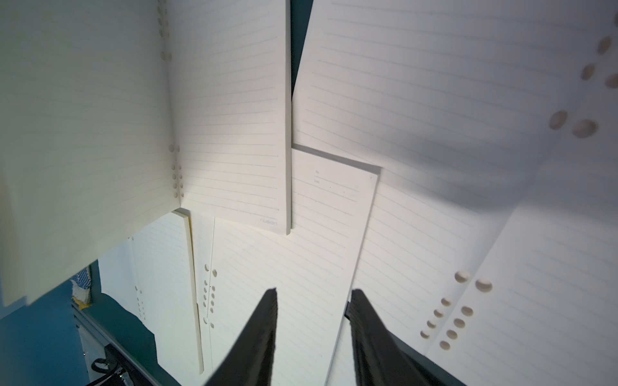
distance from camera to point <109, 85> (centimetres): 16.6
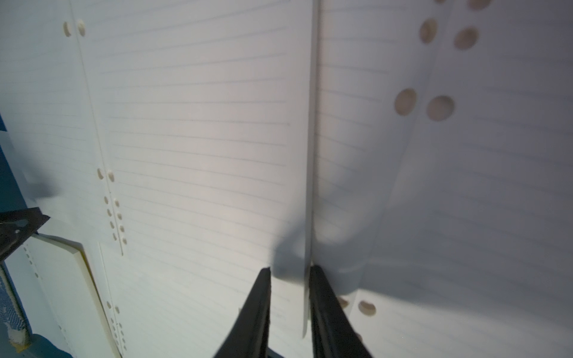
distance from camera to point <291, 147> (centimetres): 8.6
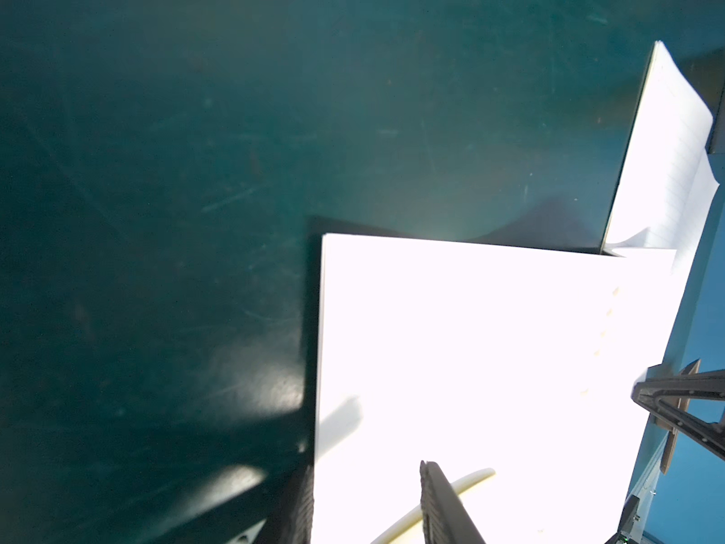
distance from camera to point <277, 400> (centimetres): 8.4
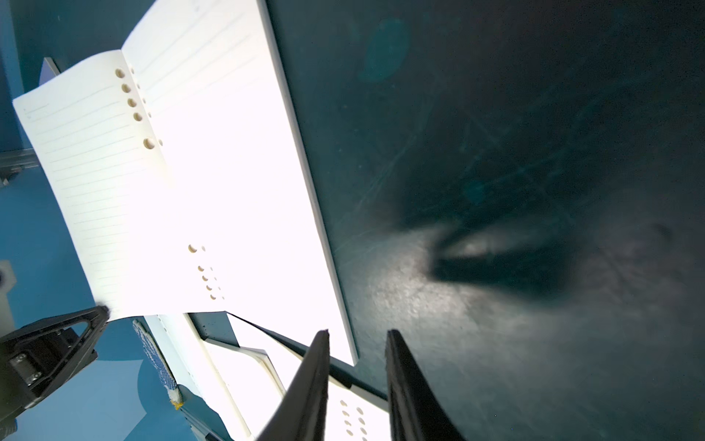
distance from camera to point <373, 401> (centimetres): 15.5
